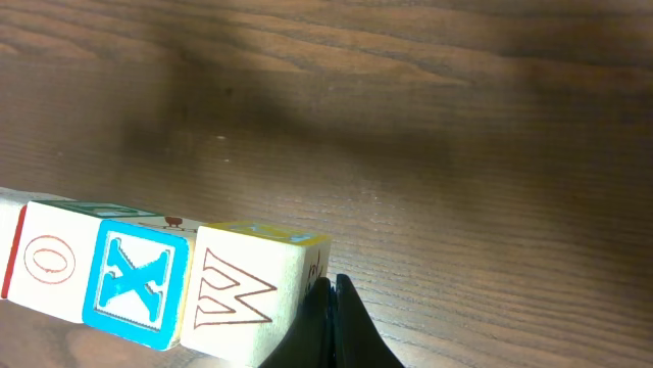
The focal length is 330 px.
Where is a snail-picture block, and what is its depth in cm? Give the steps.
Position in the image: (259, 262)
Edge pixels: (189, 282), (299, 302)
Size in pixels = sqrt((299 - 189)**2 + (302 - 282)**2) = 112 px
Physical size ~ 2.9 cm
Distance = focal length * physical size / size in pixels = 330 * 2.9 / 112 = 8.5 cm
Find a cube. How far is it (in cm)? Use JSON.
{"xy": [144, 245], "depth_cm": 9.1}
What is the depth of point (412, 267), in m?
0.20
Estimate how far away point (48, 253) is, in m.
0.10
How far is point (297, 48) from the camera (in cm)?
23.1
